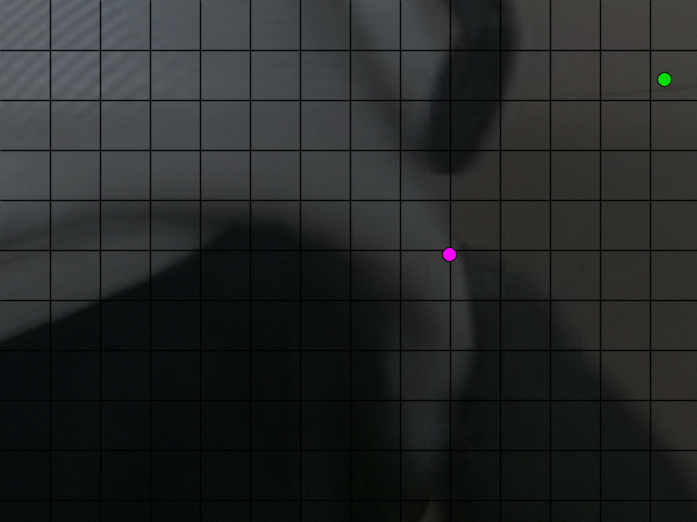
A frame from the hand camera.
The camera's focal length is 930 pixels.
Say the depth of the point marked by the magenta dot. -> 0.074 metres
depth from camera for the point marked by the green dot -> 0.168 metres
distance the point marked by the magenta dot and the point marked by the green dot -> 0.110 metres
